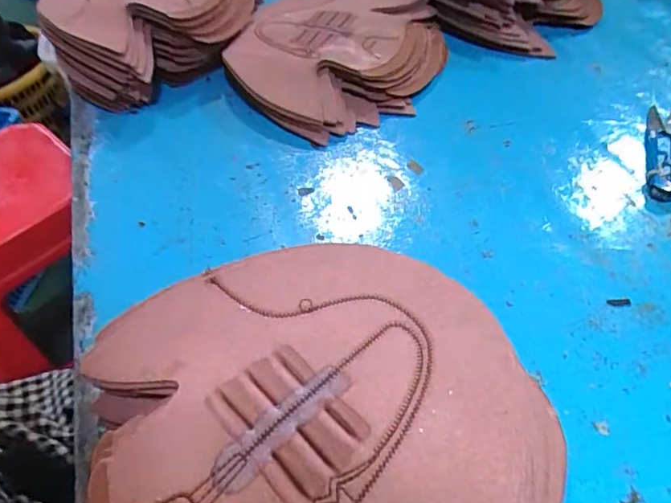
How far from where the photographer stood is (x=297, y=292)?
0.237 metres

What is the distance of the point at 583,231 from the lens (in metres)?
0.321

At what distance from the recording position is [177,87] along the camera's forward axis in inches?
18.68

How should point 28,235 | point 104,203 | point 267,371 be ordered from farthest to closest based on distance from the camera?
point 28,235 > point 104,203 > point 267,371

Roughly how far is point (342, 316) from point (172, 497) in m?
0.096

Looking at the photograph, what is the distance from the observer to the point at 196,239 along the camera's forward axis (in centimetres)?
34.5

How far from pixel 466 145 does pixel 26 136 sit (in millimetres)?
866

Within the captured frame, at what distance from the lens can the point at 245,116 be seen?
0.432 metres

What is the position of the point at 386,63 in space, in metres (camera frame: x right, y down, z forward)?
(0.043, -0.159, 0.425)

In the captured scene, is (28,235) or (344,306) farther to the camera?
(28,235)

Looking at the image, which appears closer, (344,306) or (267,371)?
(267,371)

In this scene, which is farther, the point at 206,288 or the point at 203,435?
the point at 206,288

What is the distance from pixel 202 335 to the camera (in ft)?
0.749

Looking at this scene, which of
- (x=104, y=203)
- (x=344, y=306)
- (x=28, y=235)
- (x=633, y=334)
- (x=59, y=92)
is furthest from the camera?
(x=59, y=92)

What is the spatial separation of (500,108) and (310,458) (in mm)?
329

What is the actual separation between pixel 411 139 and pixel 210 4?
0.221 meters

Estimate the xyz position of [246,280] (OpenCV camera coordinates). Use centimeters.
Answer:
(-4.3, 1.4, 24.4)

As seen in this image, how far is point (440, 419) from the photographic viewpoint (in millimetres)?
193

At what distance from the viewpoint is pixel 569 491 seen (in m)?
0.223

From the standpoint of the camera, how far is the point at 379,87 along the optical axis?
41.6 centimetres

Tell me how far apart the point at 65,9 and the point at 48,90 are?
1.240m

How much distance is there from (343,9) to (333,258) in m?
0.315

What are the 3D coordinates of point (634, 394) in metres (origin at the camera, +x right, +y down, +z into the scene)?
(0.148, 0.071, 0.250)
